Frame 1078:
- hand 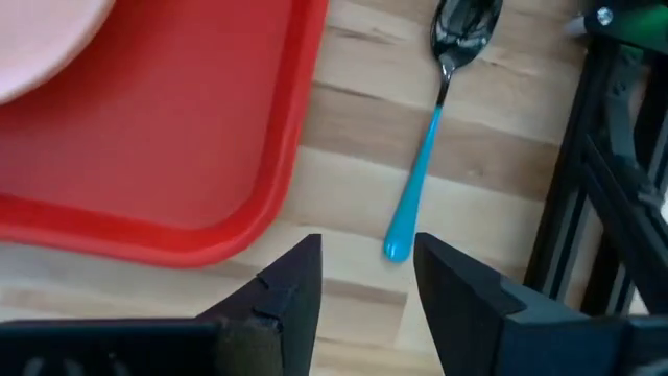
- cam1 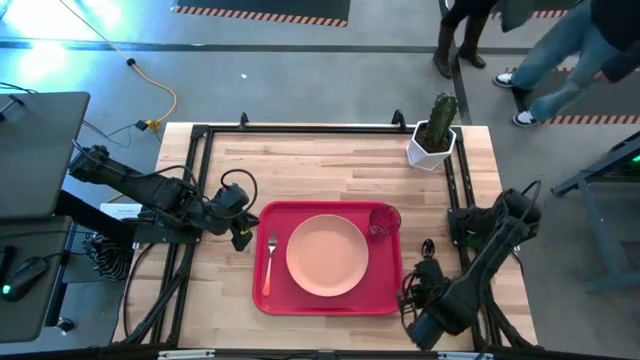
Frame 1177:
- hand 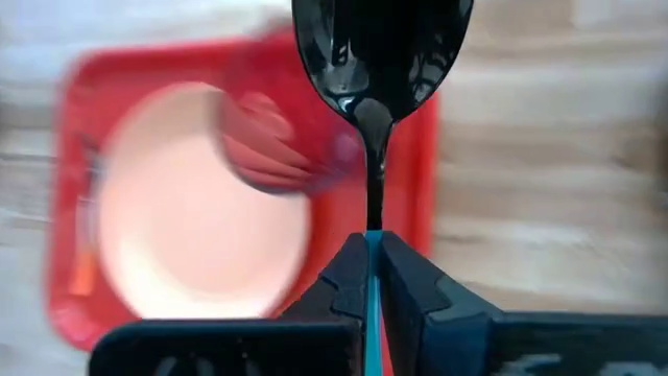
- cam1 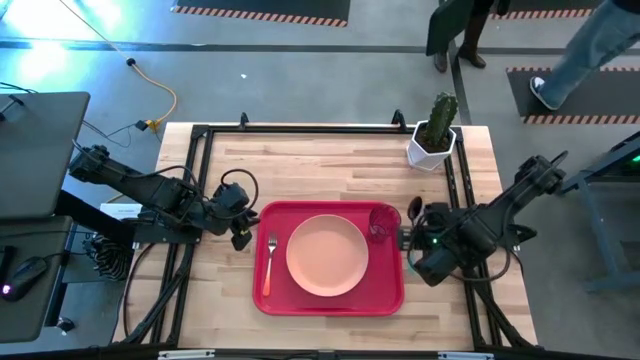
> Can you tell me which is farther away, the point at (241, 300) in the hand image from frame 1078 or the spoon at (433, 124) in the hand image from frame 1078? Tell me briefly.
The spoon at (433, 124) in the hand image from frame 1078, it's more distant.
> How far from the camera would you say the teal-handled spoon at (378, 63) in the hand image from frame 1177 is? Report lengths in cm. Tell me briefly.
Approximately 9.7 centimeters.
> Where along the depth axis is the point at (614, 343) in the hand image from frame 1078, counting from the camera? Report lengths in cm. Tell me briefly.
It's about 3.9 centimeters away.
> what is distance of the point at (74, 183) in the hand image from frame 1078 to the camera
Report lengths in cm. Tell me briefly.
Around 22.0 centimeters.
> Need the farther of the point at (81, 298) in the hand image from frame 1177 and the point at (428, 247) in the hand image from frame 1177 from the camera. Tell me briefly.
The point at (81, 298) in the hand image from frame 1177 sits farther back.
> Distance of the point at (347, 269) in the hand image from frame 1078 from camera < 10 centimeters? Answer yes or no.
No.
